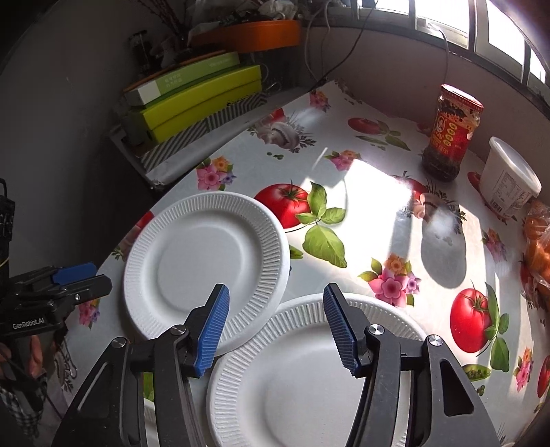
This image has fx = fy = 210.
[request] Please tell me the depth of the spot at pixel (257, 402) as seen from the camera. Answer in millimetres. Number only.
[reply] 120
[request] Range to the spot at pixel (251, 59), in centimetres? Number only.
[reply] 36.3
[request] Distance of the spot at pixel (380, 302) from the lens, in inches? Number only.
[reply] 5.7
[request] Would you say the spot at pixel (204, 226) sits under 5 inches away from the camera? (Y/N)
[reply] N
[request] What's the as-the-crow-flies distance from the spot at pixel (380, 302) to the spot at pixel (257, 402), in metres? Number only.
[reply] 0.122
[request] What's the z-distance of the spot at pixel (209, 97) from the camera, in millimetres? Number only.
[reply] 334
